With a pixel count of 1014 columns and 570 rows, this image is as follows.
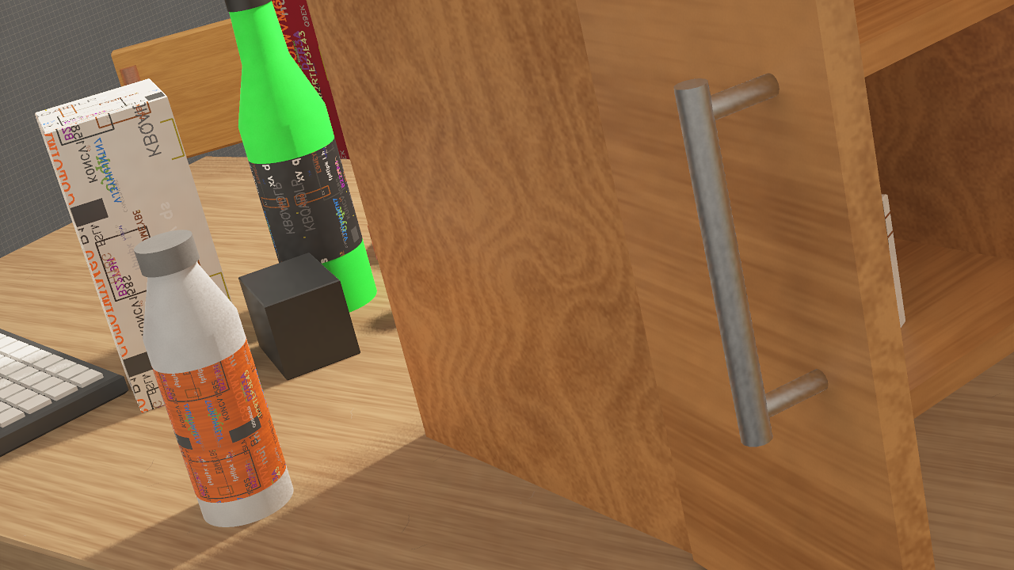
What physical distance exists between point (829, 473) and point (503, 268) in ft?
0.714

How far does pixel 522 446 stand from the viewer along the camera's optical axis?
77.8cm

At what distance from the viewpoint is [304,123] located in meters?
1.016

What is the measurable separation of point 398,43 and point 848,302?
11.46 inches

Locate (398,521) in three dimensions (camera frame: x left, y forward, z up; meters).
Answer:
(0.054, 0.780, -0.119)

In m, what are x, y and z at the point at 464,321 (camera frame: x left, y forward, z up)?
(0.021, 0.773, -0.018)

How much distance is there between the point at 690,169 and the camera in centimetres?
49.4

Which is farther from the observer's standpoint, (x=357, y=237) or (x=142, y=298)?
(x=357, y=237)

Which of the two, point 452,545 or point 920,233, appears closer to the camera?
point 452,545

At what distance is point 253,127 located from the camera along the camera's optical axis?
1017 millimetres

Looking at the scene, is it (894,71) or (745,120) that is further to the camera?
(894,71)

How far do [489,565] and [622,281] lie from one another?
160 mm

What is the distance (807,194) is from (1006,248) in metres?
0.404

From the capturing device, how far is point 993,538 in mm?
652

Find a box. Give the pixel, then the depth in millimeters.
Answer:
[299,315], 969 millimeters

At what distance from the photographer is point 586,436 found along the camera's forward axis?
0.725m

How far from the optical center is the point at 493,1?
645mm

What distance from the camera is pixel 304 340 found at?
974mm
